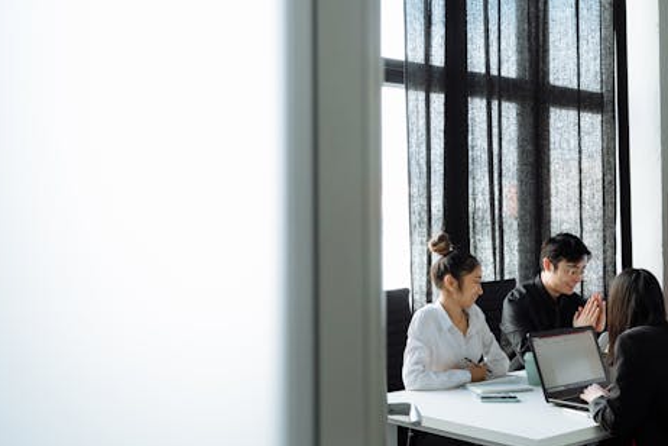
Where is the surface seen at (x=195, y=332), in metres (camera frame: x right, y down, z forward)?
(-0.11, 0.09, 0.79)

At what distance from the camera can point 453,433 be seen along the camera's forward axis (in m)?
2.97

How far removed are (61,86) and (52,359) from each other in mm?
206

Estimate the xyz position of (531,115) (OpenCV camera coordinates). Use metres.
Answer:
(1.06, -0.58, 4.75)

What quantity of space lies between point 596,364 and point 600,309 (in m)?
1.04

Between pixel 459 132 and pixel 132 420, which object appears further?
pixel 459 132

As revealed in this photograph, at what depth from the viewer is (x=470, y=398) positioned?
11.0ft

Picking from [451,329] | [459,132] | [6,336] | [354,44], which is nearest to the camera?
[6,336]

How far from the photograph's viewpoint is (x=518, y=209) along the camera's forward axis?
471 centimetres

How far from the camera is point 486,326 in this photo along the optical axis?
3.94m

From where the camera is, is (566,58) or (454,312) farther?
(566,58)

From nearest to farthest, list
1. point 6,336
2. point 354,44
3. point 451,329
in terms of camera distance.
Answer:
point 6,336, point 354,44, point 451,329

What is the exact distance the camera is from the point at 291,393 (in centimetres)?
83

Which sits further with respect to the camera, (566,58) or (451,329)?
(566,58)

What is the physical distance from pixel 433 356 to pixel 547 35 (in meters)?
2.07

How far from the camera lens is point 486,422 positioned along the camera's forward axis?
2940mm

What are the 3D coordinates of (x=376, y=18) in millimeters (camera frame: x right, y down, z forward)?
(42, -195, 861)

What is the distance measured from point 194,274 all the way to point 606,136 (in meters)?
4.70

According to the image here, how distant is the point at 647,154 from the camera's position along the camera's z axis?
5.21 meters

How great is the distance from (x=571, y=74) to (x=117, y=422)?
456 cm

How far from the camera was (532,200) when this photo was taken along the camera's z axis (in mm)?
4768

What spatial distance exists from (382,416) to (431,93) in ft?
11.9

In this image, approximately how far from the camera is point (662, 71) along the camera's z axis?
5182 millimetres
